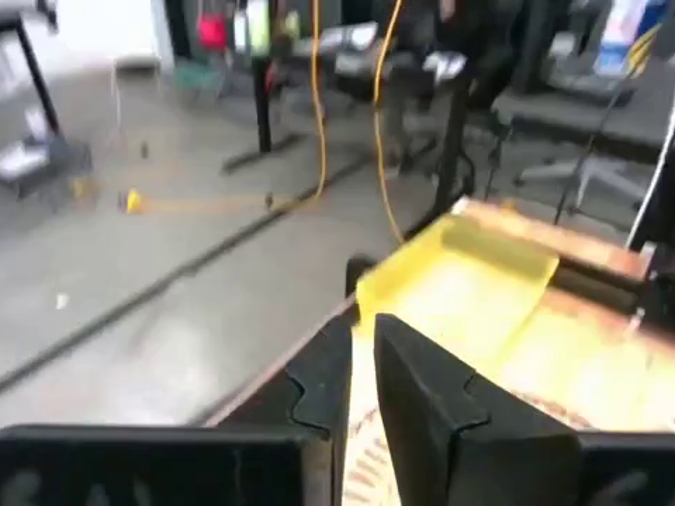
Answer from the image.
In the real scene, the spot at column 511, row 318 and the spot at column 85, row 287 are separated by 202 centimeters, point to point.
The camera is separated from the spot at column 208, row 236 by 246 centimeters.
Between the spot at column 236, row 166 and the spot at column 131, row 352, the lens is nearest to the spot at column 131, row 352.
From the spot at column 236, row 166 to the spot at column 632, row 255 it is 278 centimeters.
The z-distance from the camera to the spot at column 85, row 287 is 207 centimeters.
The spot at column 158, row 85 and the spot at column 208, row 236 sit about 316 centimeters from each other.
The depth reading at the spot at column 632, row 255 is 78 centimeters.
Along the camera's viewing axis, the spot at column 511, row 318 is 66 centimeters out.
